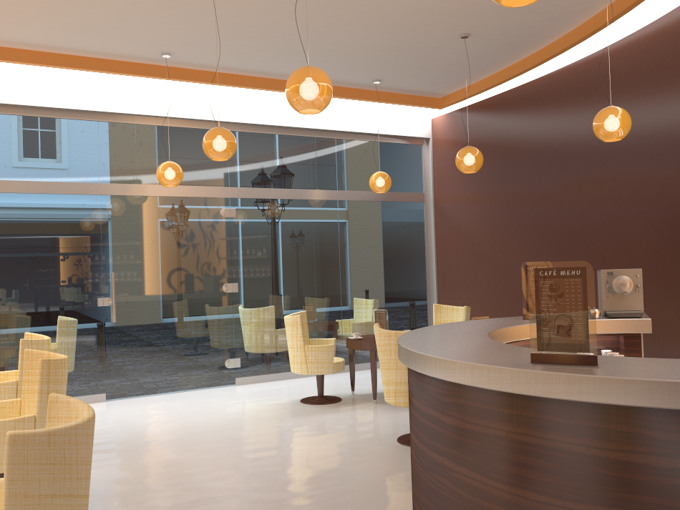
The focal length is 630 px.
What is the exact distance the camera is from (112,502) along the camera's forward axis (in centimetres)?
422

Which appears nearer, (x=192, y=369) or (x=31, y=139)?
(x=31, y=139)

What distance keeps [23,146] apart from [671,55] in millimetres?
6890

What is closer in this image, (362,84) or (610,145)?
(610,145)

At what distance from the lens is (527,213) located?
8185 mm

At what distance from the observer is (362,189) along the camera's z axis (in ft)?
31.0

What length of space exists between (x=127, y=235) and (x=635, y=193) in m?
5.79

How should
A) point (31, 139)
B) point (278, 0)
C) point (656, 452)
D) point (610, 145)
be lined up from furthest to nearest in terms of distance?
point (31, 139)
point (610, 145)
point (278, 0)
point (656, 452)

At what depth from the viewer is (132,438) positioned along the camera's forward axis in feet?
19.3

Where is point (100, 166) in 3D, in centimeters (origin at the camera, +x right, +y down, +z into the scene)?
(-291, -108, 767)

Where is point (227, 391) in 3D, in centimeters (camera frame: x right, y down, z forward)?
(-143, 173, 800)

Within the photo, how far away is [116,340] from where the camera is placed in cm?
768

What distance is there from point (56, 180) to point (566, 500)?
267 inches

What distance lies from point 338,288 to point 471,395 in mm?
6450

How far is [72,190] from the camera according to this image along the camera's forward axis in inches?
295

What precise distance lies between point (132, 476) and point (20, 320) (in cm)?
335

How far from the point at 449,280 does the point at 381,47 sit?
12.7ft

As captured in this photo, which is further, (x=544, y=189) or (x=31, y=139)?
(x=544, y=189)

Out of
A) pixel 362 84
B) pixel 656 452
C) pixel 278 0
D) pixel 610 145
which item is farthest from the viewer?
pixel 362 84

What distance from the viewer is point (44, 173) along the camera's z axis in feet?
24.2

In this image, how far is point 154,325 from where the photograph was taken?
25.9 ft

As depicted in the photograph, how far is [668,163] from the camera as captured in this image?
6.03 metres

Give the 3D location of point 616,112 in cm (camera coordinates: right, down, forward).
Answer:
(225, -116, 519)
